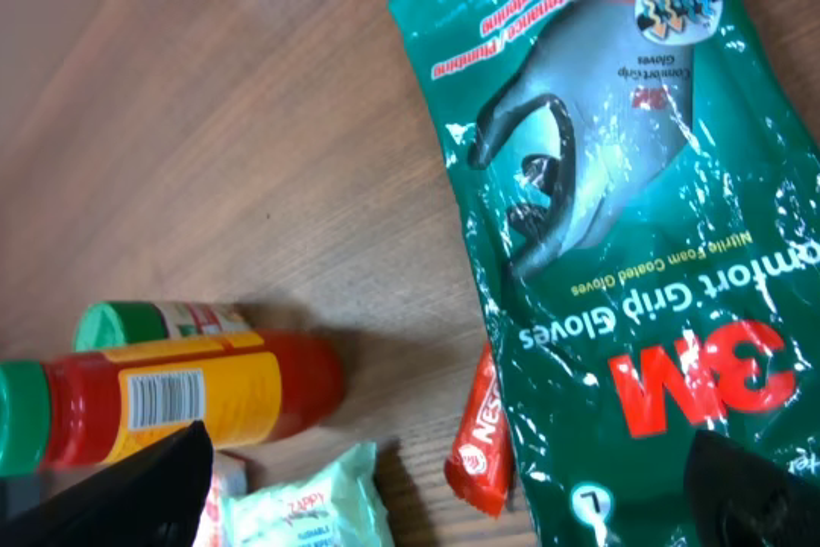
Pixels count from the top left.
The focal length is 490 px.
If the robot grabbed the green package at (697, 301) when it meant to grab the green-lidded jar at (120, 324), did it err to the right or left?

right

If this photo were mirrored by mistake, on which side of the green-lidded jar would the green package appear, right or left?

left

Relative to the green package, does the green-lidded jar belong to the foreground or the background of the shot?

the background

